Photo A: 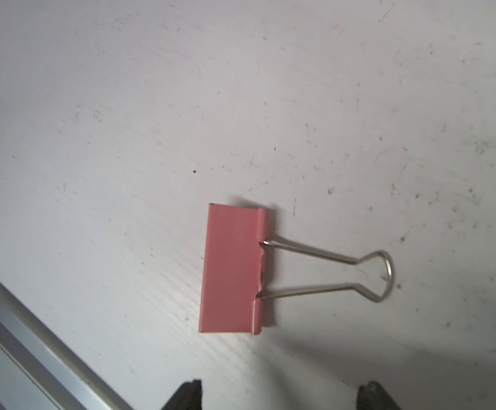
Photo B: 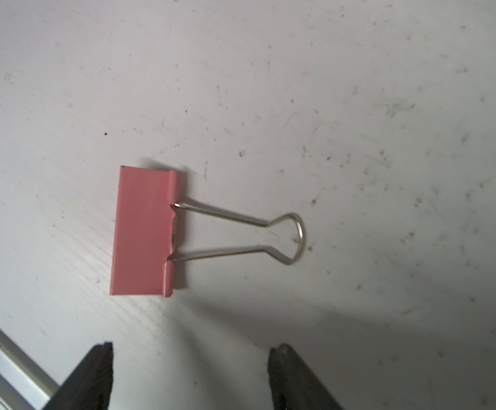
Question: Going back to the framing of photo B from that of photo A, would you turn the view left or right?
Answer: right

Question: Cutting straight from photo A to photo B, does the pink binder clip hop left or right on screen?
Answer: left

